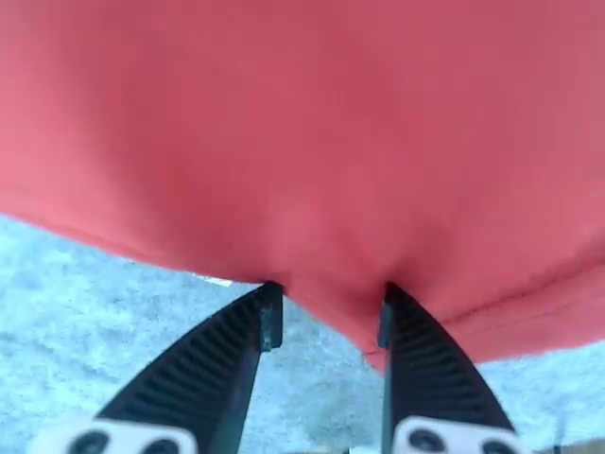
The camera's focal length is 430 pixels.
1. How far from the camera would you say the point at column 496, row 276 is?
14.0 centimetres
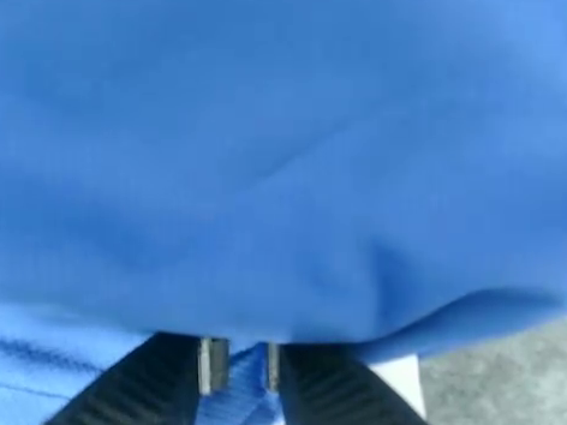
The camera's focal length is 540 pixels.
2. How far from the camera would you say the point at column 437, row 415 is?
13.7 centimetres
